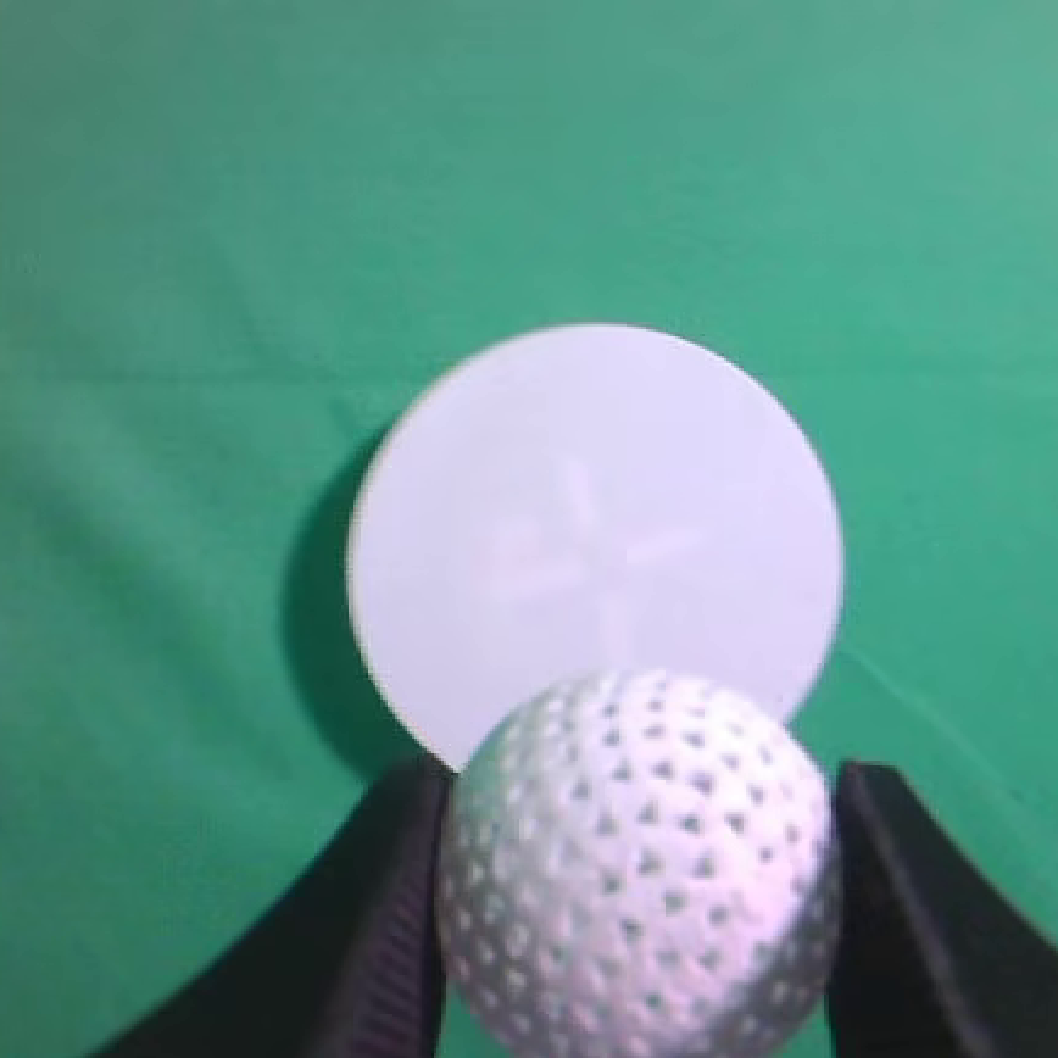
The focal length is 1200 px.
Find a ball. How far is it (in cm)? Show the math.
Location: (637, 915)
Opposite edges: (442, 884), (837, 884)
Span in pixels = 837 − 442 = 395 px
Real span ≈ 3.4 cm
Depth = focal length × real span ÷ span in pixels = 1200 × 3.4 ÷ 395 = 10.3 cm
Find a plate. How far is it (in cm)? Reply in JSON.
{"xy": [591, 525], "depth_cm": 29.5}
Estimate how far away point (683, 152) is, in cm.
31.4
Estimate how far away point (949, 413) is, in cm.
29.9
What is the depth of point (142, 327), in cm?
31.8
